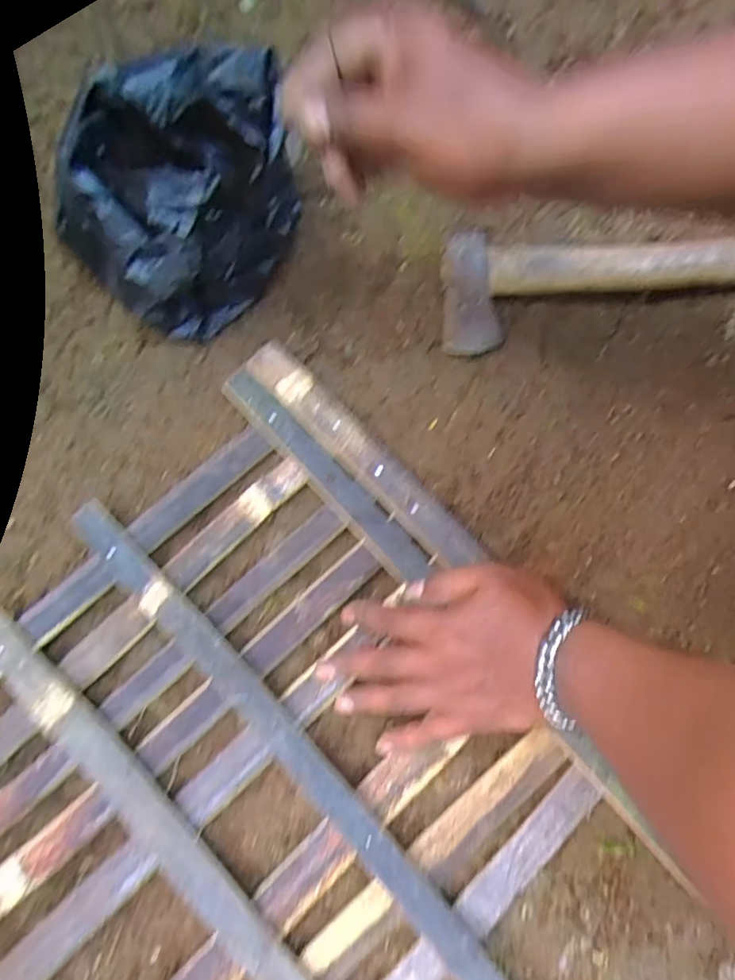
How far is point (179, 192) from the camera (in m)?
0.358
